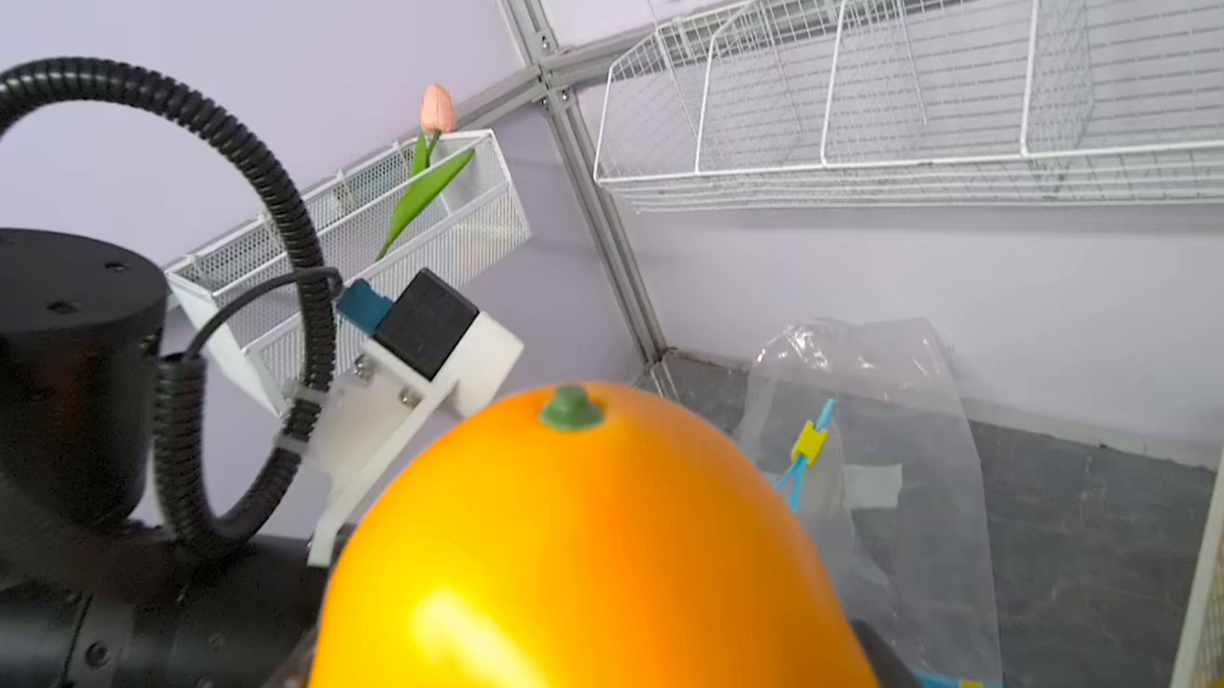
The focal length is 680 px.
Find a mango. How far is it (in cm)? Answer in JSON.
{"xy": [594, 639], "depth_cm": 6.4}
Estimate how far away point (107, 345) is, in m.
0.158
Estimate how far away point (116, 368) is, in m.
0.161
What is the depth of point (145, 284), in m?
0.179
